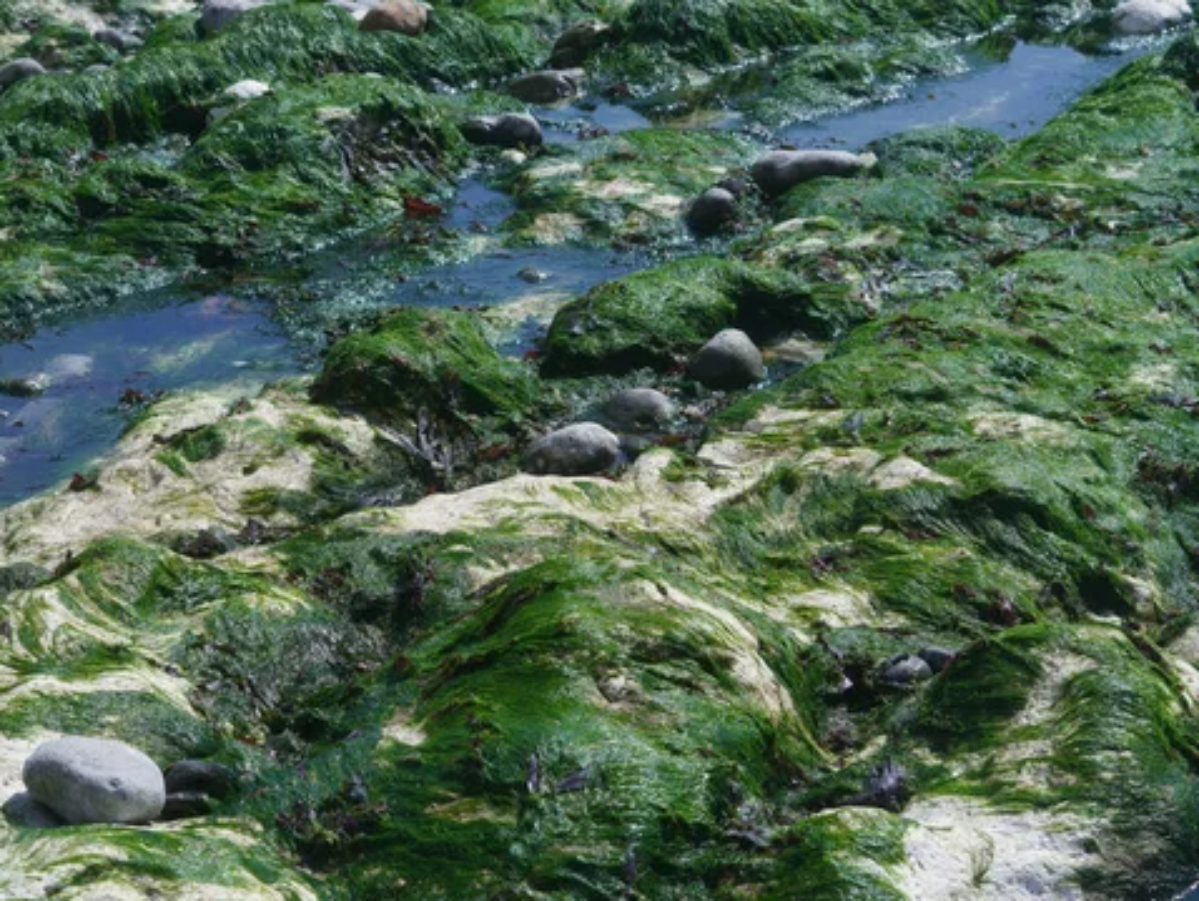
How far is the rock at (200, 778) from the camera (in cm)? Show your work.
Edges: (163, 774), (238, 782)
True span ≈ 25.6 cm
Span in pixels = √((238 - 163)² + (782 - 774)²) = 75 px
Focal length ≈ 1650 px
Distance from the camera = focal length × true span / span in pixels = 1650 × 25.6 / 75 = 563.2 cm
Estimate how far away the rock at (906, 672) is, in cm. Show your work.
Edges: (880, 681), (928, 663)
True span ≈ 19.5 cm
Span in pixels = √((928 - 880)² + (681 - 663)²) = 51 px
Distance from the camera = focal length × true span / span in pixels = 1650 × 19.5 / 51 = 630.9 cm
